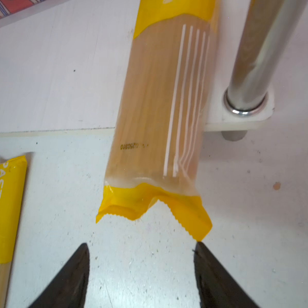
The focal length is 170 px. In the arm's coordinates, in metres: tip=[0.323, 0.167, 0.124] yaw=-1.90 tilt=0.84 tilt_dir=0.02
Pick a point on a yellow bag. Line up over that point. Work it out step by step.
Yellow bag: at (158, 106)
Going straight down, the gripper lands at: (172, 231)
Error right in the image ≈ 0.013 m (measured parallel to the ground, though from here the point appears left of the landing spot)
Error up in the image ≈ 0.087 m
Image right, in the arm's axes = (cos(yaw), sin(yaw)) = (cos(-1.90), sin(-1.90)) = (-0.323, -0.946)
Image up, in the arm's axes = (-sin(yaw), cos(yaw)) = (0.946, -0.323)
Move = error right × image right + error up × image up = 0.013 × (-0.323, -0.946) + 0.087 × (0.946, -0.323) = (0.078, -0.040) m
Target = tip + move = (0.323, 0.167) + (0.078, -0.040) = (0.401, 0.127) m
Length of the move = √(0.078² + (-0.040)²) = 0.088 m
Lined up already (within 0.02 m)? 0.088 ≥ 0.02, so no
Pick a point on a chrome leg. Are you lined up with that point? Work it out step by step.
Chrome leg: at (248, 66)
Going straight down, the gripper lands at: (172, 231)
Error right in the image ≈ 0.070 m
Error up in the image ≈ 0.093 m
Image right, in the arm's axes = (cos(yaw), sin(yaw)) = (cos(-1.90), sin(-1.90)) = (-0.323, -0.946)
Image up, in the arm's axes = (-sin(yaw), cos(yaw)) = (0.946, -0.323)
Move = error right × image right + error up × image up = 0.070 × (-0.323, -0.946) + 0.093 × (0.946, -0.323) = (0.065, -0.096) m
Target = tip + move = (0.323, 0.167) + (0.065, -0.096) = (0.388, 0.071) m
Length of the move = √(0.065² + (-0.096)²) = 0.116 m
Lined up (within 0.02 m)? 0.116 ≥ 0.02, so no
